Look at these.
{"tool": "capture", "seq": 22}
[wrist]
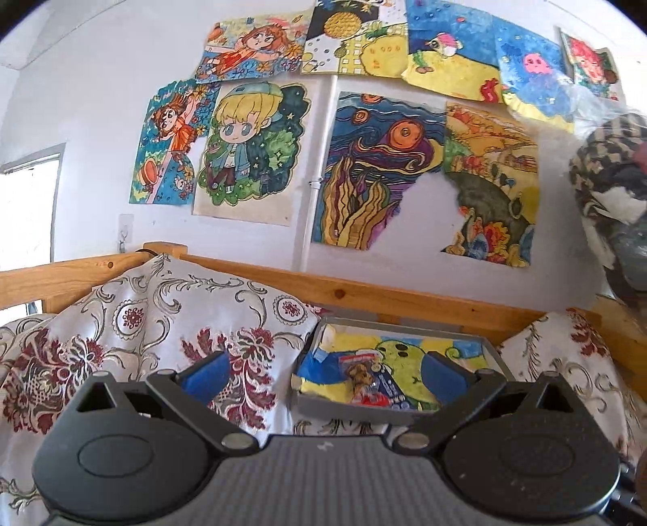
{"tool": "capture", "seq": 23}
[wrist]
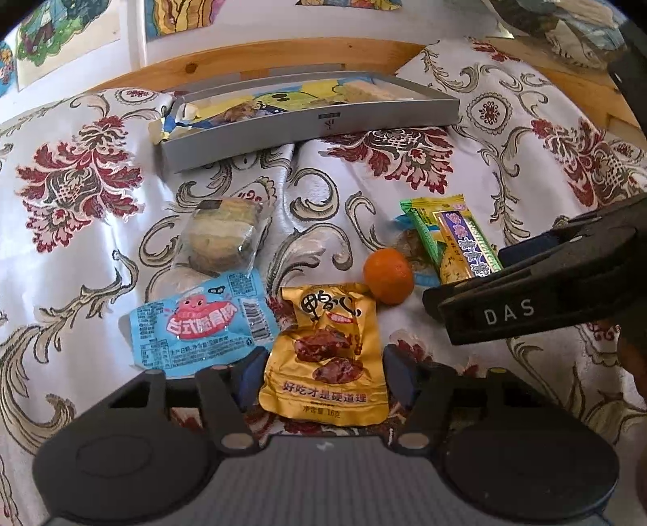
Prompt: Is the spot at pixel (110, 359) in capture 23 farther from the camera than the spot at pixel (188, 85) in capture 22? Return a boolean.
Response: False

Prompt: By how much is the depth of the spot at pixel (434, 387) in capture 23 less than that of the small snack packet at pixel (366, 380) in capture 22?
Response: 0.360 metres.

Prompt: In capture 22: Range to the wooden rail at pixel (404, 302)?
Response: 0.597 metres.

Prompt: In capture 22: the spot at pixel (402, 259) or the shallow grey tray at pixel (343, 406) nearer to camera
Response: The shallow grey tray at pixel (343, 406).

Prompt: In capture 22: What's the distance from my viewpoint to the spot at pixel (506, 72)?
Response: 0.532 metres.

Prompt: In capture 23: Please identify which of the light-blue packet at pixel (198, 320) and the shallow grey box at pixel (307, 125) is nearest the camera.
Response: The light-blue packet.

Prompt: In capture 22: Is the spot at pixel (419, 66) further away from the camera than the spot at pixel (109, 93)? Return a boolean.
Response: False

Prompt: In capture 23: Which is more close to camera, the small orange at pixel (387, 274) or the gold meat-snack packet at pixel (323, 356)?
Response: The gold meat-snack packet.

